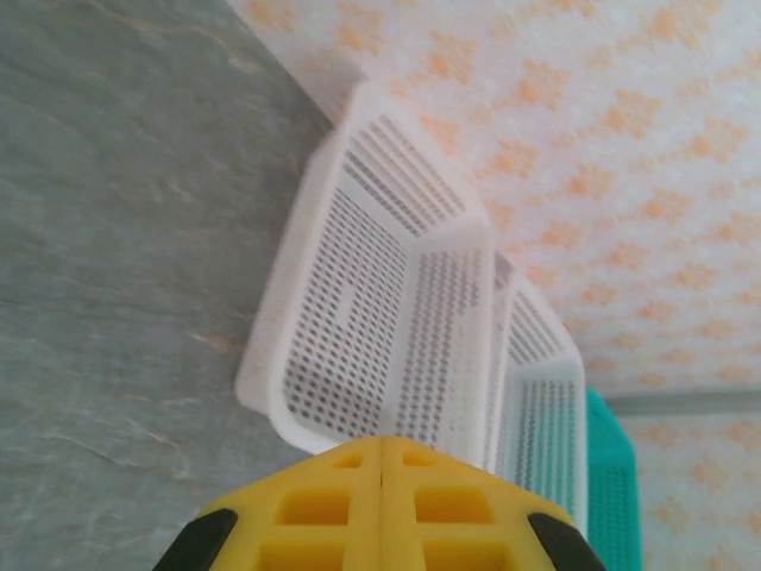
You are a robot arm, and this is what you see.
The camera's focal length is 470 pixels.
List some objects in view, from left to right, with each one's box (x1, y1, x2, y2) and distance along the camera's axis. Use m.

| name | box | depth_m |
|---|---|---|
| white plastic basket | [235, 83, 495, 465] | 0.531 |
| white plastic basket | [483, 256, 587, 533] | 0.705 |
| teal plastic basket | [587, 389, 642, 571] | 0.819 |

